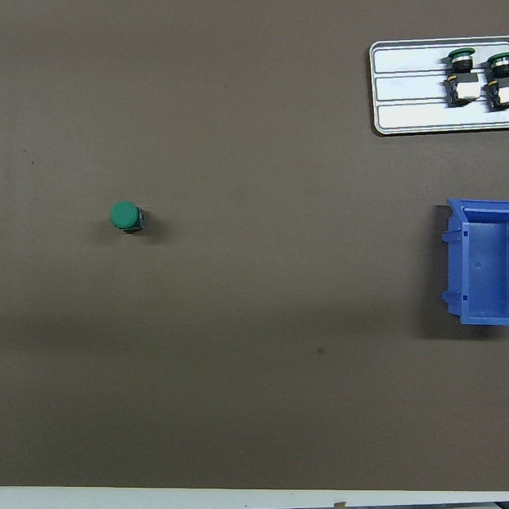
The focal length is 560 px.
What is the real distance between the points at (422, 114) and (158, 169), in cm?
41.8
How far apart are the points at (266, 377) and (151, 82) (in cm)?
48.5
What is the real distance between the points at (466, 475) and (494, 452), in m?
0.053
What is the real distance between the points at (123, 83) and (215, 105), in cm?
14.7
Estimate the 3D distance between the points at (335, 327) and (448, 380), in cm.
18.5
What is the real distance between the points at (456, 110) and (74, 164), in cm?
59.4
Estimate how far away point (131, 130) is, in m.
0.872
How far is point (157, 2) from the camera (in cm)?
88.2
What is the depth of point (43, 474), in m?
0.817
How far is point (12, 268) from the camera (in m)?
0.845
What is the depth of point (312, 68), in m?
0.879
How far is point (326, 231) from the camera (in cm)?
85.2
